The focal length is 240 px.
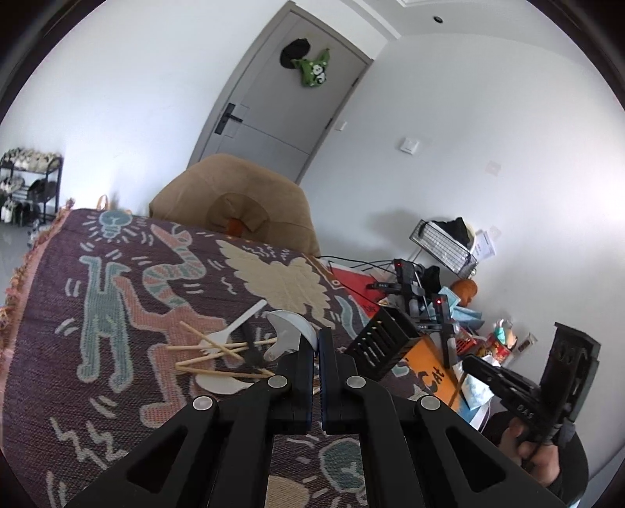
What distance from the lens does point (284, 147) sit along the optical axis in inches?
63.60

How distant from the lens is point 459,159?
86.1 cm

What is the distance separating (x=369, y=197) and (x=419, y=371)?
3.308 ft

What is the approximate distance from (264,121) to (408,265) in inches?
55.49

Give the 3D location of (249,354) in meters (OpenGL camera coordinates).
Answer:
(-0.089, -0.113, -0.308)

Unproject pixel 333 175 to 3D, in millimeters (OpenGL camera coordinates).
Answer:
(130, 653, -1537)

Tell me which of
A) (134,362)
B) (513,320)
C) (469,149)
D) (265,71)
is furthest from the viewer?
(265,71)

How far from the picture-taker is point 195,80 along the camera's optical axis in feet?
3.323

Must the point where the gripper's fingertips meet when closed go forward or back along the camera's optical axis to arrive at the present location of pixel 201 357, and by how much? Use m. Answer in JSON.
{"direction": "forward", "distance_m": 0.123}

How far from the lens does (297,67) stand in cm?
120.6

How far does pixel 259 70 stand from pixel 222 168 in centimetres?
111.1

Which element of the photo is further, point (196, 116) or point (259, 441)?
point (196, 116)

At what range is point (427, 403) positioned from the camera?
63 mm

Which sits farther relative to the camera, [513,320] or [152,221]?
[513,320]

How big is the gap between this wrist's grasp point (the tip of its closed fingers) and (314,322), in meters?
0.326

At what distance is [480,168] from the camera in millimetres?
785

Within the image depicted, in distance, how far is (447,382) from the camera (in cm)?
50.5

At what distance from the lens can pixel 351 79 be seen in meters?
1.427

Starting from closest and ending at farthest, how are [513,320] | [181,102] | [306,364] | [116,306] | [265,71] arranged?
[306,364] → [116,306] → [513,320] → [181,102] → [265,71]

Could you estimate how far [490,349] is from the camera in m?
0.571

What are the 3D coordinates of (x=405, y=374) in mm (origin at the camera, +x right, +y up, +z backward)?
(185, -210, -434)

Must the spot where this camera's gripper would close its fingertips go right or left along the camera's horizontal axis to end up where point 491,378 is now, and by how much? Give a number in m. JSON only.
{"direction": "right", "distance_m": 0.184}

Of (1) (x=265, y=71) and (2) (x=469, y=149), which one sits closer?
(2) (x=469, y=149)

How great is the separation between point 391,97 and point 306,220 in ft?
3.863

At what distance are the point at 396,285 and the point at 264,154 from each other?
4.657ft

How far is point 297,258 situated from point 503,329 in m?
0.685

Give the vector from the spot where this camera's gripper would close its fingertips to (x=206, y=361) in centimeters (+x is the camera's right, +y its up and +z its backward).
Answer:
(-13.3, -7.5, -12.9)
